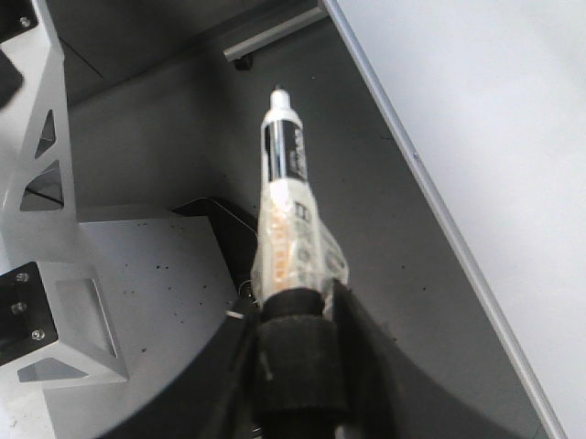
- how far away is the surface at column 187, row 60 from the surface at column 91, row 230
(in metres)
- 0.760m.
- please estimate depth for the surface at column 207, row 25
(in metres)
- 1.157m.
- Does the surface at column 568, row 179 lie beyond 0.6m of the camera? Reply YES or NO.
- NO.
